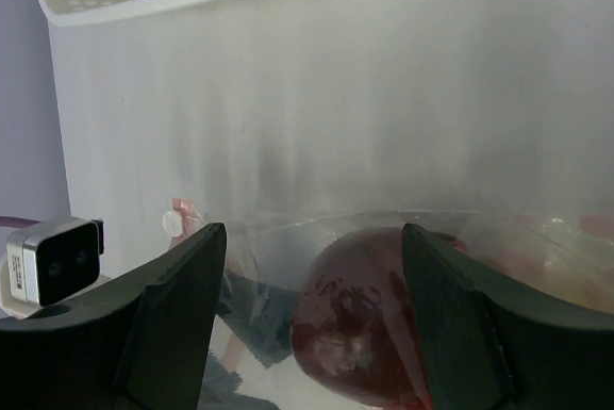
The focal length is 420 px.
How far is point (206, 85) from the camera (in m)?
0.338
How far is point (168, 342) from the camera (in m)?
0.091
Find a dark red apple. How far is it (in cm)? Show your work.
Position in the image: (353, 331)
Edge pixels: (338, 239), (365, 403)
Apparent size = √((365 - 338)² + (403 - 239)²) = 166 px
Actual size ≈ 7.1 cm
Distance = focal length × actual size / apparent size = 420 × 7.1 / 166 = 18.0 cm
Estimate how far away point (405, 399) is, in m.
0.159
